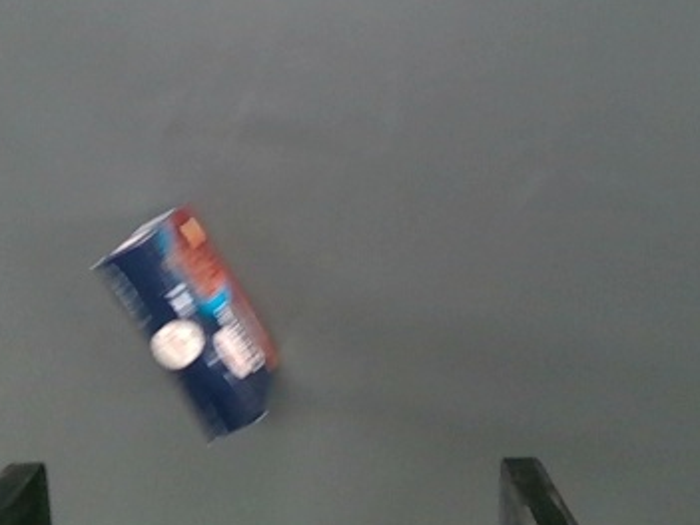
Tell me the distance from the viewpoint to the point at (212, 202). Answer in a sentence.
Looking through the camera, the point at (212, 202) is about 61.0 cm away.
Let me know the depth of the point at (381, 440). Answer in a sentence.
The distance between the lens and the point at (381, 440) is 67.0 cm.
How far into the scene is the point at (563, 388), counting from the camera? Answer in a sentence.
From the lens, the point at (563, 388) is about 66.0 cm away.
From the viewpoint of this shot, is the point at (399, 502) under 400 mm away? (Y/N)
N.
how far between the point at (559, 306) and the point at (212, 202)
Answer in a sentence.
The 3D distance between the point at (559, 306) and the point at (212, 202) comes to 29.4 cm.
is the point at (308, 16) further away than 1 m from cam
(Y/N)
N.
